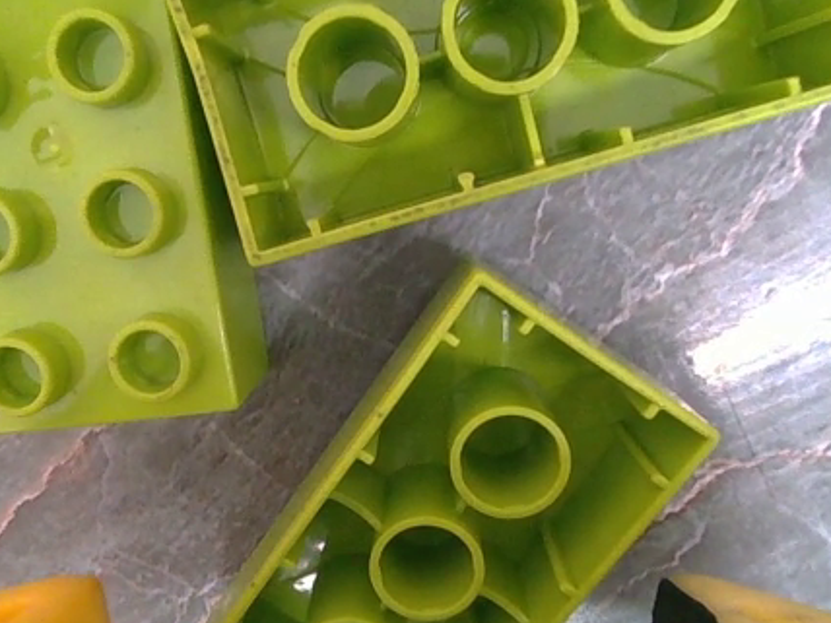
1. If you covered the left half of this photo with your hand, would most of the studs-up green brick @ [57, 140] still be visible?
no
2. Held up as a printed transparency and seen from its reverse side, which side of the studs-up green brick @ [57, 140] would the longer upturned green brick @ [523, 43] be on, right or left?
left
